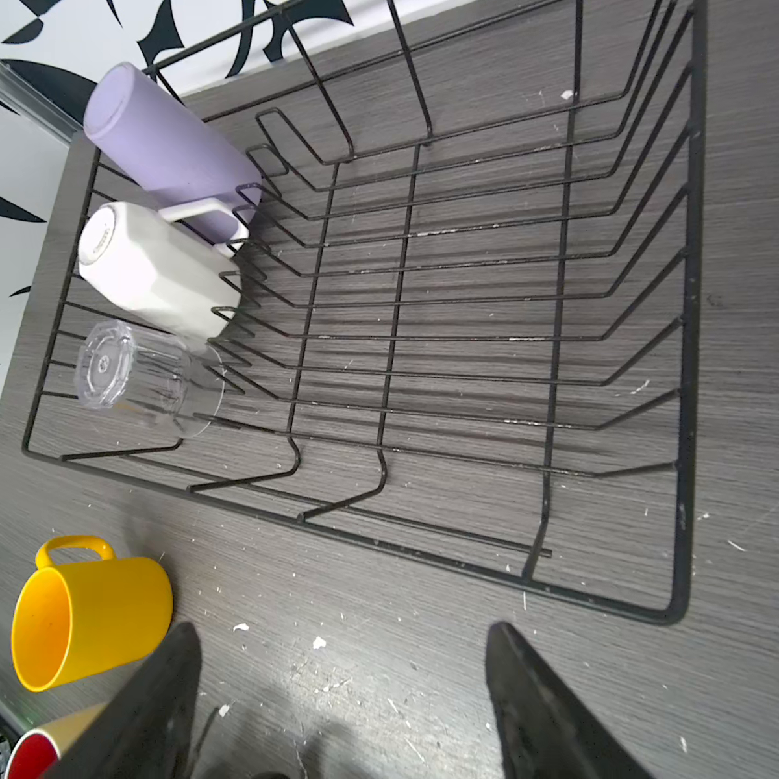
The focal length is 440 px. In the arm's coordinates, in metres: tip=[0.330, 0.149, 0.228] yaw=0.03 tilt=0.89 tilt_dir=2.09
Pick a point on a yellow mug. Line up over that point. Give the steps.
Yellow mug: pixel (93, 612)
Where the gripper would land: (520, 573)
Offset right in the picture ≈ -0.288 m
Offset up in the picture ≈ -0.033 m
Picture right, in the arm's axes = (cos(yaw), sin(yaw)) = (cos(0.03), sin(0.03)) = (1.000, 0.030)
Picture up, in the arm's axes = (-sin(yaw), cos(yaw)) = (-0.030, 1.000)
Move = offset right × picture right + offset up × picture up = -0.288 × (1.000, 0.030) + (-0.033) × (-0.030, 1.000) = (-0.287, -0.042) m
Target = tip + move = (0.330, 0.149) + (-0.287, -0.042) = (0.043, 0.107) m
Distance to move = √((-0.287)² + (-0.042)²) = 0.290 m
Already lined up (within 0.02 m)? 0.290 ≥ 0.02, so no
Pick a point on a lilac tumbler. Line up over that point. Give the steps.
Lilac tumbler: pixel (171, 152)
Where the gripper would land: (520, 573)
Offset right in the picture ≈ -0.204 m
Offset up in the picture ≈ 0.280 m
Picture right, in the arm's axes = (cos(yaw), sin(yaw)) = (cos(0.03), sin(0.03)) = (1.000, 0.030)
Picture up, in the arm's axes = (-sin(yaw), cos(yaw)) = (-0.030, 1.000)
Move = offset right × picture right + offset up × picture up = -0.204 × (1.000, 0.030) + 0.280 × (-0.030, 1.000) = (-0.212, 0.274) m
Target = tip + move = (0.330, 0.149) + (-0.212, 0.274) = (0.118, 0.423) m
Distance to move = √((-0.212)² + 0.274²) = 0.346 m
Already lined up (within 0.02 m)? 0.346 ≥ 0.02, so no
